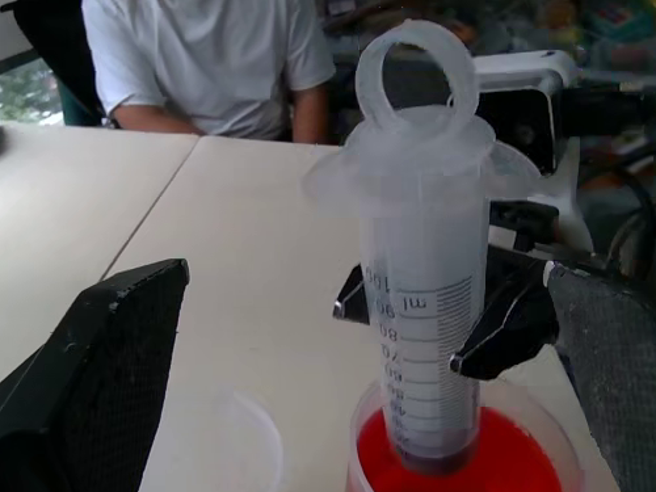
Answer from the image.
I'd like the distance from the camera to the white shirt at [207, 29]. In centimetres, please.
88.2 cm.

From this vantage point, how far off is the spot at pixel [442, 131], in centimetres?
12.8 cm.

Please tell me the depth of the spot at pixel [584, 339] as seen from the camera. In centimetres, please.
8.5 cm.

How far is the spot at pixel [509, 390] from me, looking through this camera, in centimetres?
22.1 cm.

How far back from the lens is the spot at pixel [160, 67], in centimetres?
89.5 cm.

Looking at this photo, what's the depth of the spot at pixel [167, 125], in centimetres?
91.2 cm.

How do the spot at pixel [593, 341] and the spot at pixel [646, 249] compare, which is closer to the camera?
The spot at pixel [593, 341].

